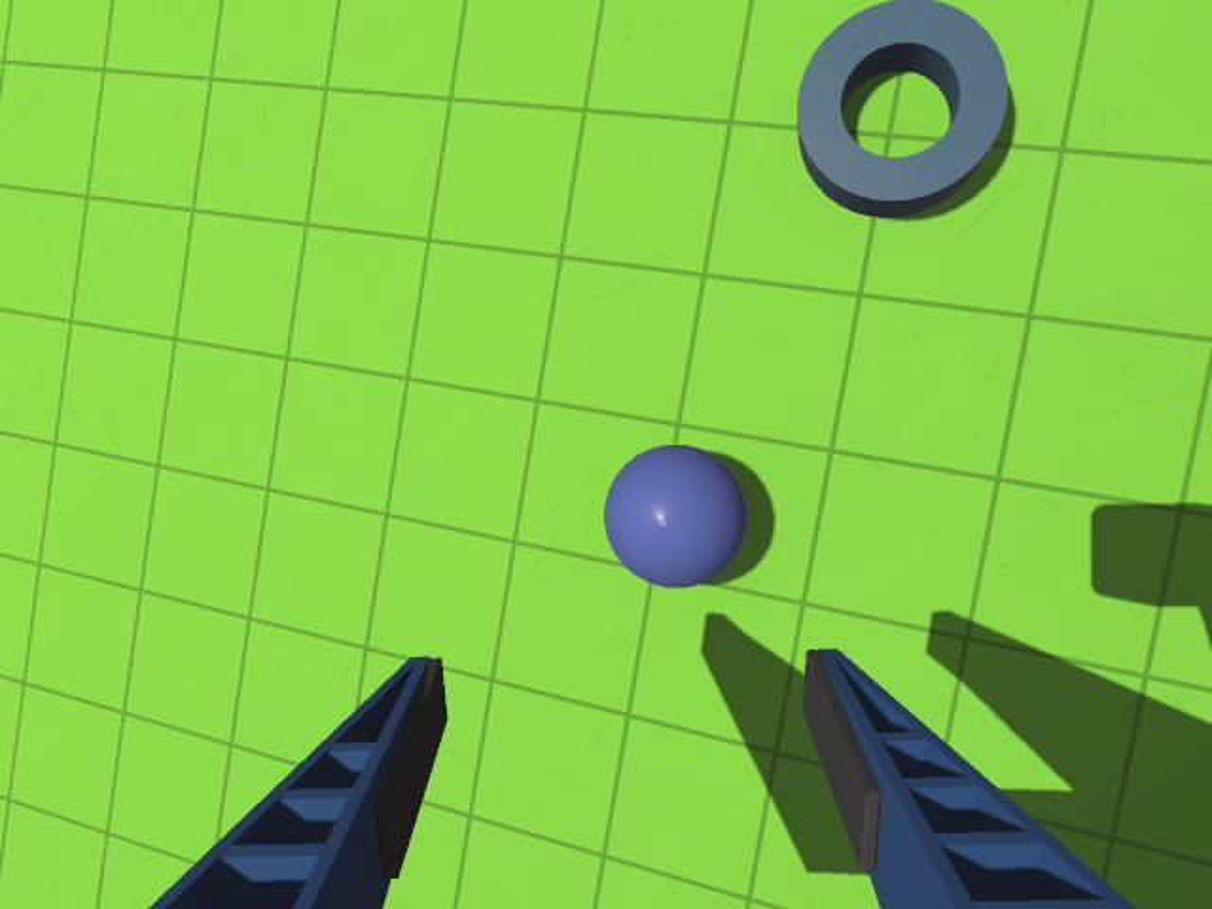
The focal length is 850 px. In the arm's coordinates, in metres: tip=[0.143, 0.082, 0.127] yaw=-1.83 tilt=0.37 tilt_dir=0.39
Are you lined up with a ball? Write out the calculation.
Ball: at (675, 516)
Where the gripper would land: (708, 578)
Offset right in the picture ≈ -0.003 m
Offset up in the picture ≈ 0.024 m
Picture right, in the arm's axes = (cos(yaw), sin(yaw)) = (cos(-1.83), sin(-1.83)) = (-0.256, -0.967)
Picture up, in the arm's axes = (-sin(yaw), cos(yaw)) = (0.967, -0.256)
Move = offset right × picture right + offset up × picture up = -0.003 × (-0.256, -0.967) + 0.024 × (0.967, -0.256) = (0.024, -0.003) m
Goal = tip + move = (0.143, 0.082) + (0.024, -0.003) = (0.167, 0.079) m
Distance to move = √(0.024² + (-0.003)²) = 0.024 m
Lined up (within 0.02 m)? 0.024 ≥ 0.02, so no
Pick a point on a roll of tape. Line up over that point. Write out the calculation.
Roll of tape: at (921, 52)
Where the gripper would land: (708, 578)
Offset right in the picture ≈ 0.066 m
Offset up in the picture ≈ 0.154 m
Picture right, in the arm's axes = (cos(yaw), sin(yaw)) = (cos(-1.83), sin(-1.83)) = (-0.256, -0.967)
Picture up, in the arm's axes = (-sin(yaw), cos(yaw)) = (0.967, -0.256)
Move = offset right × picture right + offset up × picture up = 0.066 × (-0.256, -0.967) + 0.154 × (0.967, -0.256) = (0.132, -0.103) m
Goal = tip + move = (0.143, 0.082) + (0.132, -0.103) = (0.275, -0.021) m
Distance to move = √(0.132² + (-0.103)²) = 0.167 m
Lined up before moving (within 0.02 m)? 0.167 ≥ 0.02, so no
